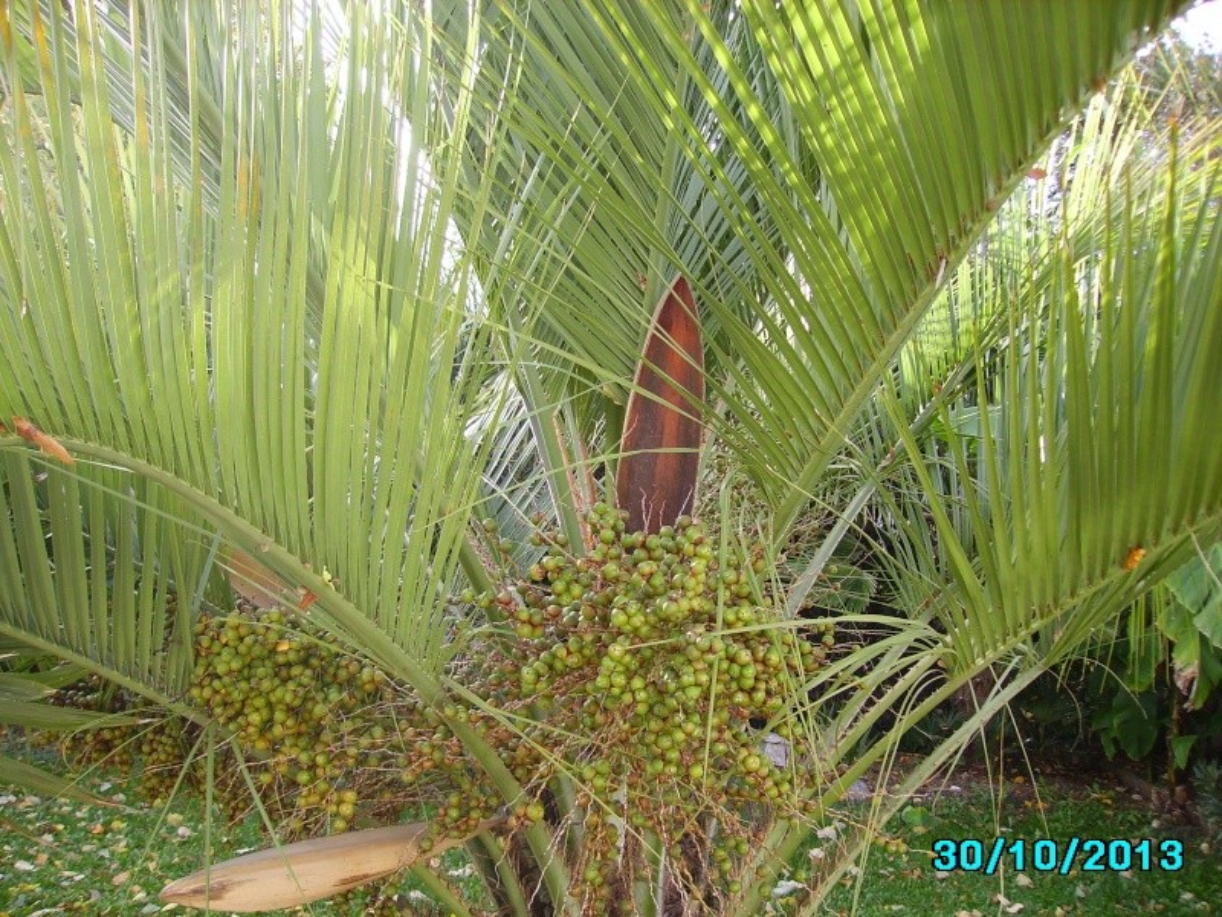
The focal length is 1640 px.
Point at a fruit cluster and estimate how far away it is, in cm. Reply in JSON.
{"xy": [294, 717], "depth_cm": 256.8}
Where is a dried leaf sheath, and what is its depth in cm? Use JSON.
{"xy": [665, 417], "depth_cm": 271.3}
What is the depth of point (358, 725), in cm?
257.9
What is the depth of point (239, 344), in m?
2.170
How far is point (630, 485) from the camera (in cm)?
273.7
